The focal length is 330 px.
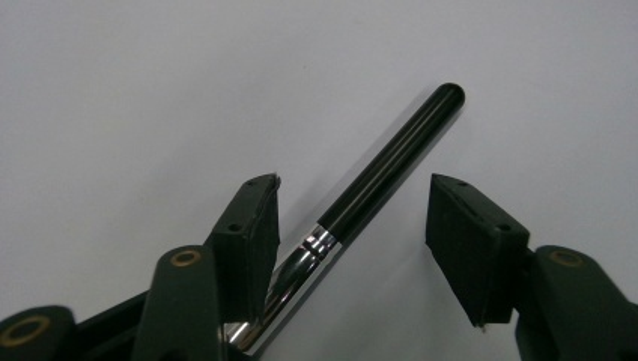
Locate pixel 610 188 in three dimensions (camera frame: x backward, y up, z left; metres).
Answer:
(-0.113, -0.003, -0.103)

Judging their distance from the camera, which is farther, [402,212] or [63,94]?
[63,94]

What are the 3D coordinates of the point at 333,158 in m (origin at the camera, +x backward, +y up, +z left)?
(-0.128, 0.008, -0.006)

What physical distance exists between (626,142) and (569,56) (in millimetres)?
40

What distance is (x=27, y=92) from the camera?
15.5cm

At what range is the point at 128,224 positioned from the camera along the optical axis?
0.128 m

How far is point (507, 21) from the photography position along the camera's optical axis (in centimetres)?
14.0

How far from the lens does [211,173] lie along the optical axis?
13.1 centimetres

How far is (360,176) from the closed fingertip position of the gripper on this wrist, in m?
0.009

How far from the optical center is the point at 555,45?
0.438ft

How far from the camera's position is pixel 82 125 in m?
0.145

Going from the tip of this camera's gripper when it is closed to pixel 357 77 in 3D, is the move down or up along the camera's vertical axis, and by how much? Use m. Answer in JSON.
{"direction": "up", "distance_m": 0.050}

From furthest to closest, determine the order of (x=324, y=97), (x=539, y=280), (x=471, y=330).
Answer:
(x=324, y=97) → (x=471, y=330) → (x=539, y=280)

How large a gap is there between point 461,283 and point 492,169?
0.058 meters

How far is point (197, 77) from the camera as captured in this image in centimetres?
14.7

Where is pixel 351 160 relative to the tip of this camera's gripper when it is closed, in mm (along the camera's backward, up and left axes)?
(-14, 14, -2)

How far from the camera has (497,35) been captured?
5.43 inches

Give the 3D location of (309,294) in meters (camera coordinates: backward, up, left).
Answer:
(-0.113, -0.040, 0.003)

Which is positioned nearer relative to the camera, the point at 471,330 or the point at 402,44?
the point at 471,330

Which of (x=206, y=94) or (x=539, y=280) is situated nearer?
(x=539, y=280)

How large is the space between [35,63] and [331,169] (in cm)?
15.8

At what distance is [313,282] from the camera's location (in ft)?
0.374

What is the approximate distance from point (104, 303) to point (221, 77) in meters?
0.102

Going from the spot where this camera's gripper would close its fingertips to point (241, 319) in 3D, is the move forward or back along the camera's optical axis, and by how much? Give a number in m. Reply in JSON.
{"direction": "back", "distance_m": 0.039}

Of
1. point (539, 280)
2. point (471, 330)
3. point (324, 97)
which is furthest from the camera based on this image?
point (324, 97)

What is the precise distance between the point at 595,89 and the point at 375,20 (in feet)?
0.303
